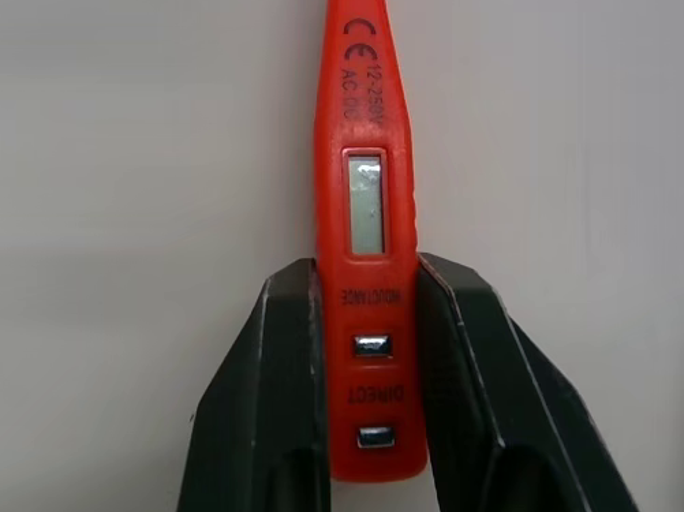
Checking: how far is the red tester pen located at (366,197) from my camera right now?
8.7cm

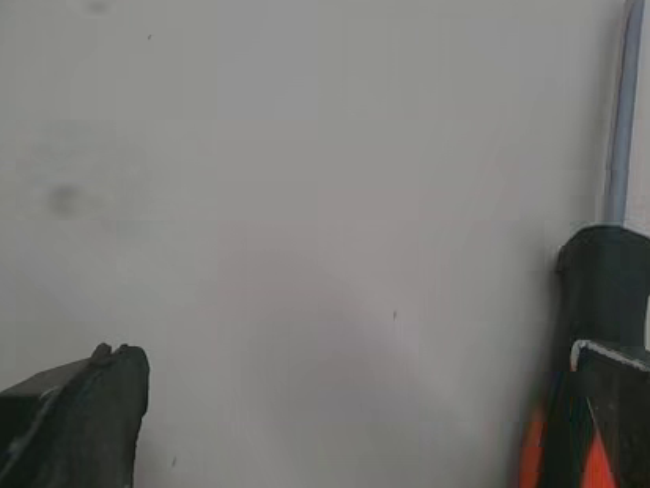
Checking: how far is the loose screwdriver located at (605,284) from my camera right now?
13.2cm

